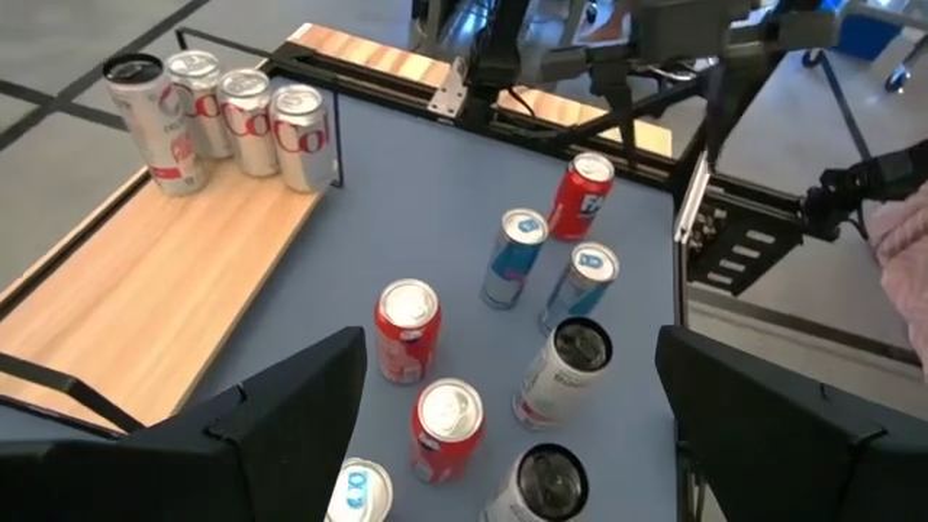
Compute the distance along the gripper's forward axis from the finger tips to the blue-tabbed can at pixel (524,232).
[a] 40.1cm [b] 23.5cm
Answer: a
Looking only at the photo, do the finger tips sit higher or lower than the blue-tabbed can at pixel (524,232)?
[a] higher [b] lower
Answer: b
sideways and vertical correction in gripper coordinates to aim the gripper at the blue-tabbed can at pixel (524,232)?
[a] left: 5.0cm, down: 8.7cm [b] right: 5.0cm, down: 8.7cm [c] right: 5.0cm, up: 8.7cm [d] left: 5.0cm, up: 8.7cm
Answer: b
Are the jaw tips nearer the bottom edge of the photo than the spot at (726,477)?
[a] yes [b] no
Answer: b
